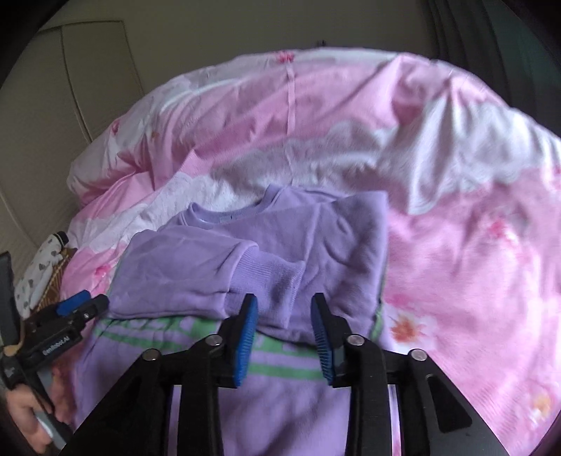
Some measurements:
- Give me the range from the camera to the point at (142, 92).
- 151.7 centimeters, roughly.
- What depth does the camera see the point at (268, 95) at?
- Roughly 30.1 centimeters.
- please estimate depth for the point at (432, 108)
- Roughly 19.1 centimeters.
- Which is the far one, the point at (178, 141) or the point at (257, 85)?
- That's the point at (178, 141).
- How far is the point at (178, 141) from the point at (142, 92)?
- 218.3 centimeters or so.
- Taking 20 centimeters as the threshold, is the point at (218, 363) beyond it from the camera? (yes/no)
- no
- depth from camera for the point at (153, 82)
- Estimated at 149.9 centimeters.
